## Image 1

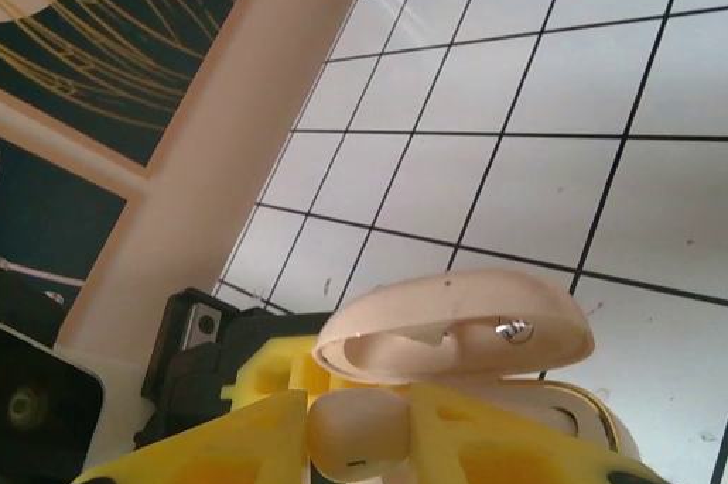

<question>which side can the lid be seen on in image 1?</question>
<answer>right</answer>
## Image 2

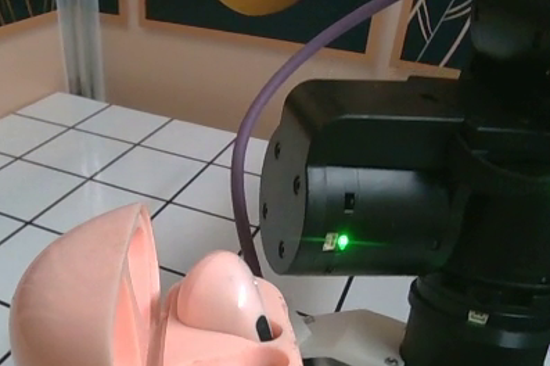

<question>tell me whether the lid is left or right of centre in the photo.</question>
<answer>left</answer>
